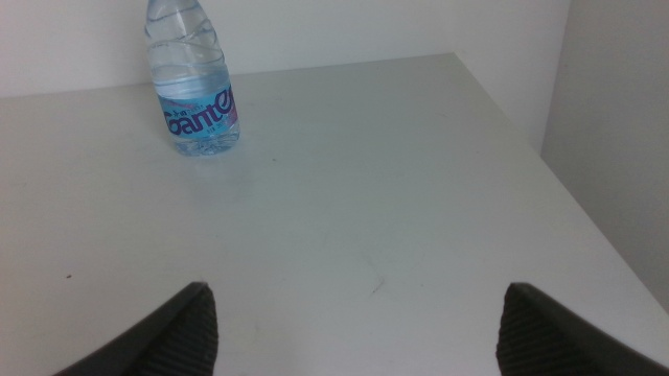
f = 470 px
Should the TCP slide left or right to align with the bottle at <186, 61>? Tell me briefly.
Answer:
From the hand's current position, the bottle at <186, 61> is to the left.
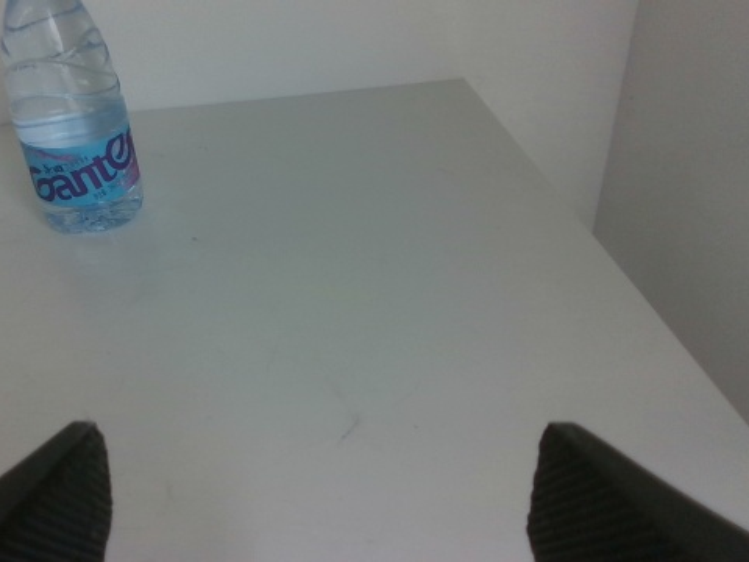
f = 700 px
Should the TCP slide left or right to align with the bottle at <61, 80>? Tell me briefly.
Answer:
From the hand's current position, the bottle at <61, 80> is to the left.
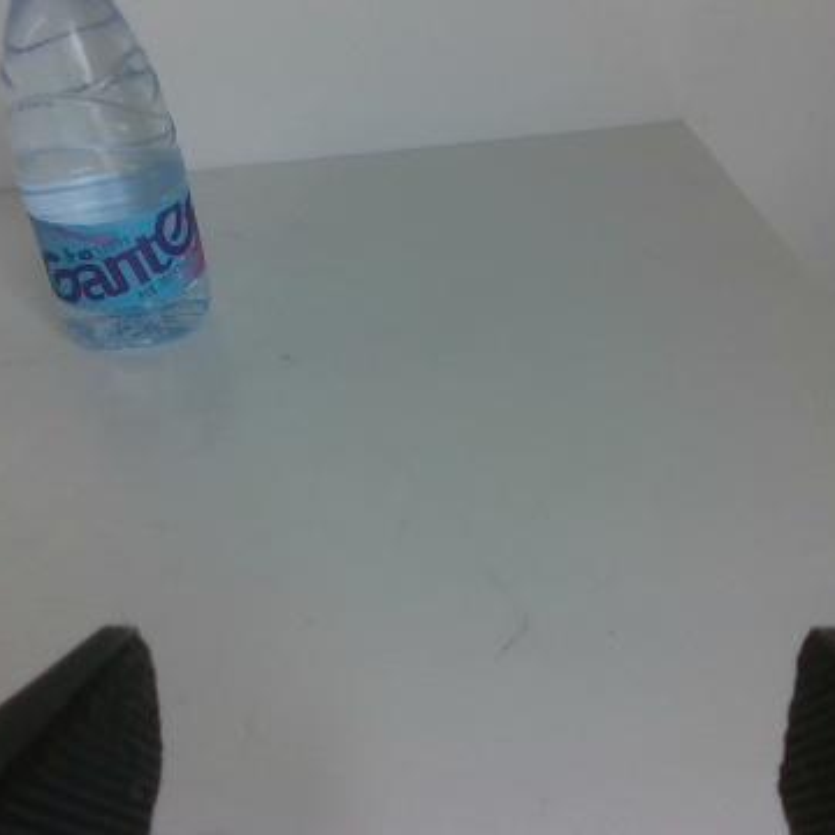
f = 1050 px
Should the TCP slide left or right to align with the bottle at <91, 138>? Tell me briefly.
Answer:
From the hand's current position, the bottle at <91, 138> is to the left.
